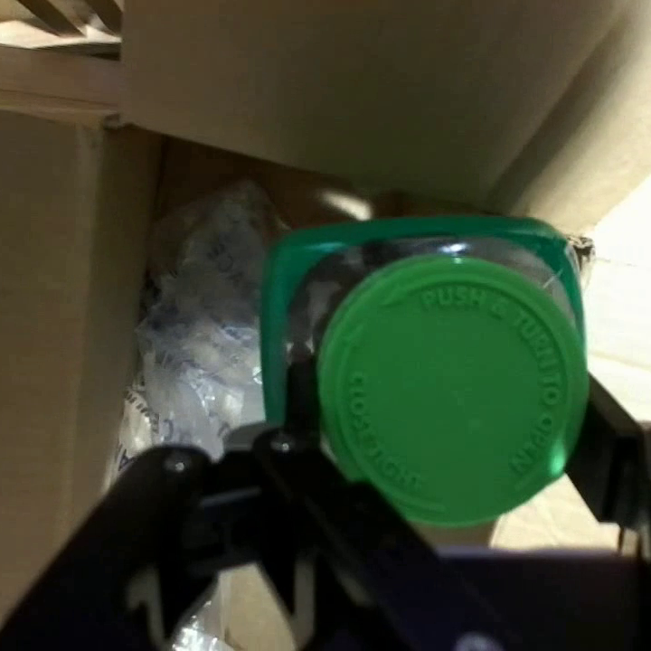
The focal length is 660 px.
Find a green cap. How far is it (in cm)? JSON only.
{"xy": [452, 364], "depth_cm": 13.8}
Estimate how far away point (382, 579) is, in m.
0.082
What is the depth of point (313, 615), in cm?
10.2
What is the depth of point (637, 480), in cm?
11.6
